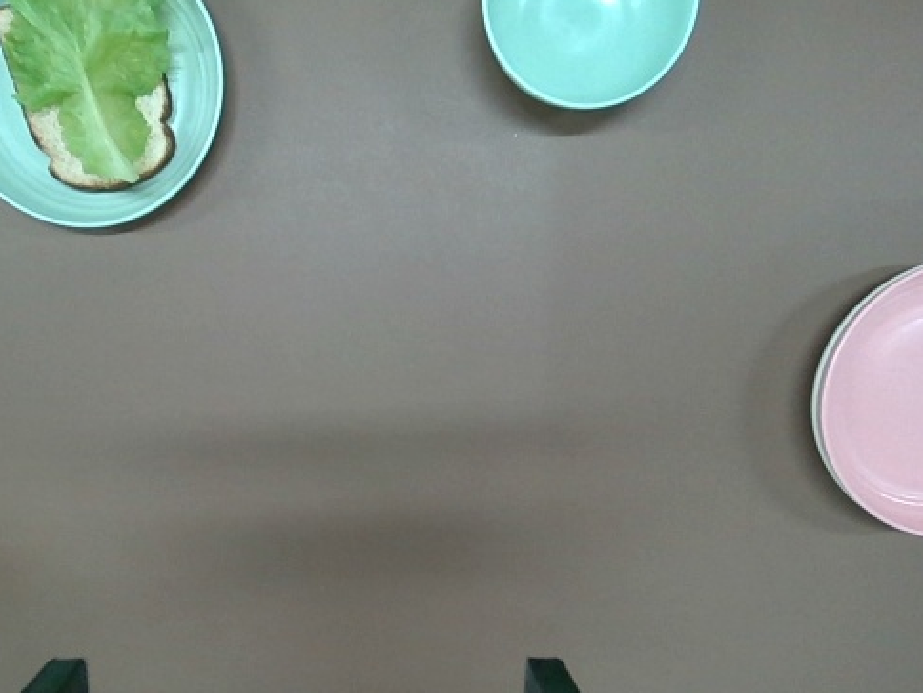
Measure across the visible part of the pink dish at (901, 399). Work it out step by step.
Physical size: about 17.2 cm
Edges: (884, 283), (884, 522)
Size in the image = 522 - 283 = 239 px
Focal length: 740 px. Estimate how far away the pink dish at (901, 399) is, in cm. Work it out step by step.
Depth = focal length * physical size / size in the image = 740 * 17.2 / 239 = 53.3 cm
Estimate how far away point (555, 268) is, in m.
0.536
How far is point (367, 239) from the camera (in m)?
0.538
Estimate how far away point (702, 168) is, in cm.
52.2
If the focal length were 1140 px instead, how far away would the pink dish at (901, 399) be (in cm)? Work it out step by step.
Depth = focal length * physical size / size in the image = 1140 * 17.2 / 239 = 82.0 cm
